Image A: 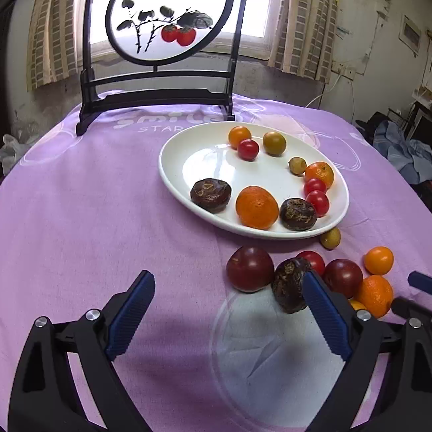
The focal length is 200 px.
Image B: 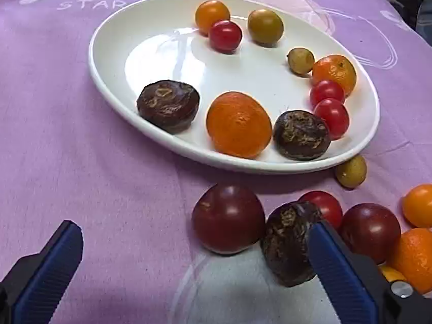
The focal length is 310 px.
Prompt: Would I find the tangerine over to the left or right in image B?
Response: Right.

